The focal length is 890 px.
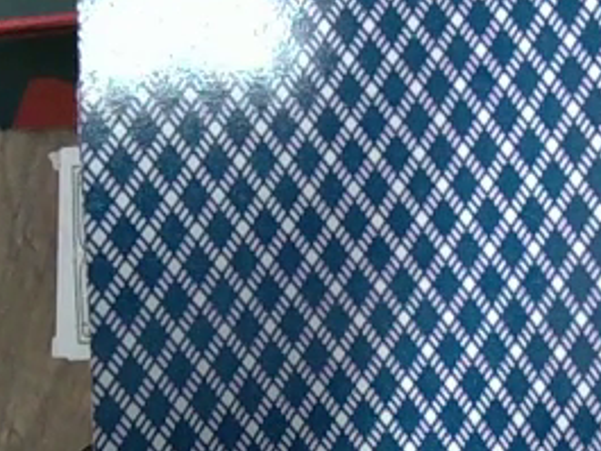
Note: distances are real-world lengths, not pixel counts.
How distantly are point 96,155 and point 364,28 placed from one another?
0.025m

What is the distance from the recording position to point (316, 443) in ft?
0.245

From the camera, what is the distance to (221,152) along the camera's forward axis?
0.075 metres

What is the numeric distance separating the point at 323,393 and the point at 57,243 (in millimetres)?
241

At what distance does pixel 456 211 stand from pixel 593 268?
0.039ft

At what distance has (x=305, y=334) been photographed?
7.5 centimetres

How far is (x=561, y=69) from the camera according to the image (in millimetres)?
70

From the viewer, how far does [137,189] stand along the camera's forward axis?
77mm

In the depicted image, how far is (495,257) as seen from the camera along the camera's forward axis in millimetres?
71

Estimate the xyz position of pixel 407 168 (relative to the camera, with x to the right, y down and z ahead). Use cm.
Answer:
(0.9, -0.5, 7.2)

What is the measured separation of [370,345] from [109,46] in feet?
0.108

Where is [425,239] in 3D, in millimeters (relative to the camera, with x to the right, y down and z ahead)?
(10, 1, 72)

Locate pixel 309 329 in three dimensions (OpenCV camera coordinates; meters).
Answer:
(0.001, 0.009, 0.075)

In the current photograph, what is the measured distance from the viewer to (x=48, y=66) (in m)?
0.302

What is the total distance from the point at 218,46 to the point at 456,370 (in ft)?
0.108

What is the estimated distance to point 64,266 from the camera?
0.915 feet

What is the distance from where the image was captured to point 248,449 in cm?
7.6
